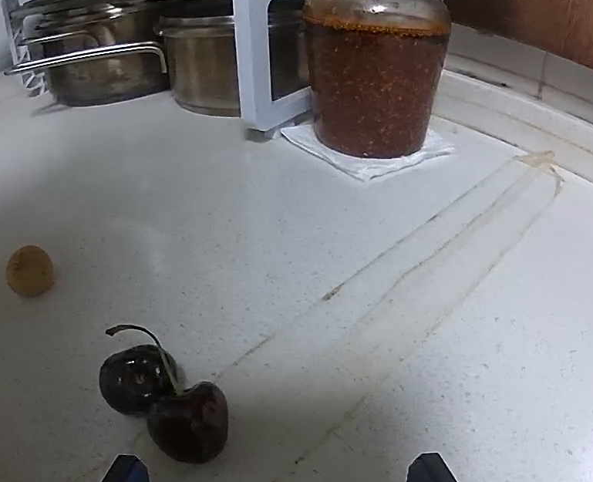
- point x=8, y=301 camera range (inches): 9
- nearer item, point x=460, y=91 vs point x=392, y=271: point x=392, y=271
- range to point x=62, y=382 (inches): 7
- depth to point x=370, y=315 (inches): 8
- point x=27, y=150 depth (from camera) (inches): 15
- depth at point x=283, y=203 (inches): 11
